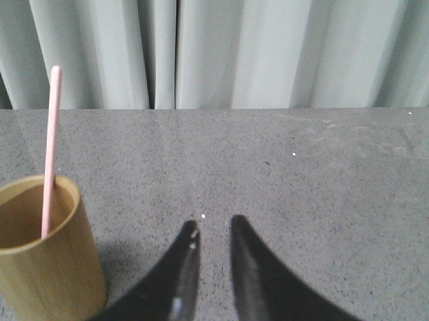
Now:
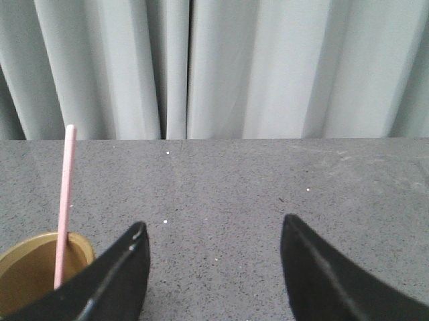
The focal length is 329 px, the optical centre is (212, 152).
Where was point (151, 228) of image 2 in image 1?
[139, 189]
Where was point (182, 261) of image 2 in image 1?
[170, 217]
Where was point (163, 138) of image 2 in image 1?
[152, 107]
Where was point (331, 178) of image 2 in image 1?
[316, 144]
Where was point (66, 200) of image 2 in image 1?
[51, 144]
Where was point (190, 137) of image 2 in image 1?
[178, 107]
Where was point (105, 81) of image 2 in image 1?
[92, 49]
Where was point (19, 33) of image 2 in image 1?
out of view
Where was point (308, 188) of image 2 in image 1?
[293, 153]
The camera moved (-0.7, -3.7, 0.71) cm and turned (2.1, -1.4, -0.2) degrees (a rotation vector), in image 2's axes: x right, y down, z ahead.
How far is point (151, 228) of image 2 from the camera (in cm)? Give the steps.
Match in image 1: (139, 189)
Lens distortion: small
Without the rotation = (139, 189) rotated by (-2.1, 1.4, 0.2) degrees = (147, 201)
Parallax in y = 201 - 228 = -27 px
Pixels from centre = 201 - 152 = 49 px
Depth = (focal length * move down - pixels from centre * move ahead) / parallax = (329 * (-3.7) - 49 * 0.71) / (-27) = (-1217.3 - 34.79) / (-27) = -1252.09 / (-27) = 46.4 cm
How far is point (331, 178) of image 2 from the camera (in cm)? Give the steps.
Match in image 1: (316, 144)
Lens distortion: small
Without the rotation = (316, 144) rotated by (-2.1, 1.4, 0.2) degrees = (325, 156)
Parallax in y = 156 - 178 = -22 px
Pixels from centre = 156 - 152 = 4 px
Depth = (focal length * move down - pixels from centre * move ahead) / parallax = (329 * (-3.7) - 4 * 0.71) / (-22) = (-1217.3 - 2.84) / (-22) = -1220.14 / (-22) = 55.5 cm
